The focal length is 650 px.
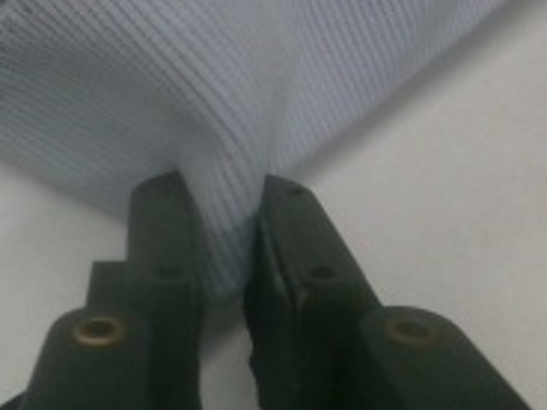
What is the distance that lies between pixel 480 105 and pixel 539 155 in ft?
0.052

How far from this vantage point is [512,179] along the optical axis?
14.2cm

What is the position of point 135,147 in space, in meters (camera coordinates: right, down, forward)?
(-0.020, -0.008, 0.090)

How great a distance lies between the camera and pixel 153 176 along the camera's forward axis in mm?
92

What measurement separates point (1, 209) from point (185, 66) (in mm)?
45

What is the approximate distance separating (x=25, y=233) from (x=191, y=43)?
45mm

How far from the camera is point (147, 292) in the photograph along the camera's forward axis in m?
0.073

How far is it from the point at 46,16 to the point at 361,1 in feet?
0.169

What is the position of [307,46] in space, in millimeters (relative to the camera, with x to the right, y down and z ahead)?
(5, -25, 103)

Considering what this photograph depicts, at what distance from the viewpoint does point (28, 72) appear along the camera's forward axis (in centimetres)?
8.3

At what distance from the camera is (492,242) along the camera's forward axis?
135 millimetres

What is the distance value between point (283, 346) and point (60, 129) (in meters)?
0.043

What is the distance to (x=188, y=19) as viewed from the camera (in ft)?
0.275

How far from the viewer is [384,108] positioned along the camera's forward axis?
138 mm

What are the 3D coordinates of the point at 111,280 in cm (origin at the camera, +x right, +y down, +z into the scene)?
(-2.1, 1.0, 8.1)

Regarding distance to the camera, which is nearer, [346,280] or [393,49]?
[346,280]

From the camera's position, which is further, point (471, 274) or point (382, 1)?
point (471, 274)

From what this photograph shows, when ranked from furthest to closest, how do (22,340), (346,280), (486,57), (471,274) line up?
(486,57), (471,274), (22,340), (346,280)

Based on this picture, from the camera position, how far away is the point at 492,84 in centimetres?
15.1

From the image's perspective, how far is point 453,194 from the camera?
0.136 metres

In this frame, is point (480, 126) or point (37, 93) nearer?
point (37, 93)

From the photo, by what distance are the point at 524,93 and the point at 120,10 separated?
104 mm

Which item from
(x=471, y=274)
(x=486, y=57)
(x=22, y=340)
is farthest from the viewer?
(x=486, y=57)
